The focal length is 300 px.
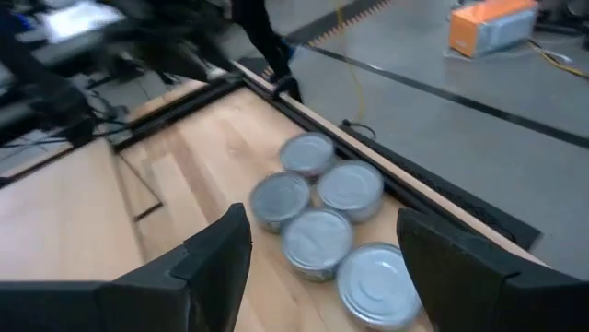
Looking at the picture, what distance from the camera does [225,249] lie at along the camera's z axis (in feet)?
0.251

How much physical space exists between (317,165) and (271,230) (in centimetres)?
11.4

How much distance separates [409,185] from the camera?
394 millimetres

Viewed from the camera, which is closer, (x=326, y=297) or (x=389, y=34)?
(x=326, y=297)

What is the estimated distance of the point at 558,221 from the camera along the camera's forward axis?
1181mm

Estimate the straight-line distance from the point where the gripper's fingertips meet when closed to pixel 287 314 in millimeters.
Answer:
258

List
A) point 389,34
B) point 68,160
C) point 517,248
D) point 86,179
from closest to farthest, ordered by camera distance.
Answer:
point 517,248
point 86,179
point 68,160
point 389,34

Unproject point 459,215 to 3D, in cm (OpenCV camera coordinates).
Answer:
(18.9, 5.4, 34.9)

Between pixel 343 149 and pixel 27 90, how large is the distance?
566mm

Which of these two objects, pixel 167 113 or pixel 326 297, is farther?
pixel 167 113

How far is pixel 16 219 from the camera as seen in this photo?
315 millimetres

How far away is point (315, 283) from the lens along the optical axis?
343 millimetres

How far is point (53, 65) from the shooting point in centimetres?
79.1

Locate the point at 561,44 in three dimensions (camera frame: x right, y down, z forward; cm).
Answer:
(179.3, -84.5, 201.9)

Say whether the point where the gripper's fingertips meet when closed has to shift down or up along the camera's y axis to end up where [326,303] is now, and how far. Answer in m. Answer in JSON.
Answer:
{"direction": "down", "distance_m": 0.128}

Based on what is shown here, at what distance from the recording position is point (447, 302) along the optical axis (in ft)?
0.251

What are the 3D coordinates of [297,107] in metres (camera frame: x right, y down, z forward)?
(-0.002, -0.122, 0.595)

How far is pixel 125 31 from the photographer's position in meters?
0.307

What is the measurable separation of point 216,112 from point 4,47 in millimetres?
361

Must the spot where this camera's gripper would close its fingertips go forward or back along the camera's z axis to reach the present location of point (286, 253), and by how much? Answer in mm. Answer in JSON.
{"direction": "forward", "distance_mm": 237}

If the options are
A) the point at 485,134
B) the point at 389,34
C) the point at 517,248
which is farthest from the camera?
the point at 389,34

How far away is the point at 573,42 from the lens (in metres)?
2.004

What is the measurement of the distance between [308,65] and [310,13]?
4.438ft

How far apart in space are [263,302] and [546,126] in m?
1.834

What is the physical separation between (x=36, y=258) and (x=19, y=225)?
70 millimetres

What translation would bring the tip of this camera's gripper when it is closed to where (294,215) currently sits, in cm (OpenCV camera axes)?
(-1.6, 4.1, 27.6)

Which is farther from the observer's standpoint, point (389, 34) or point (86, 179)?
point (389, 34)
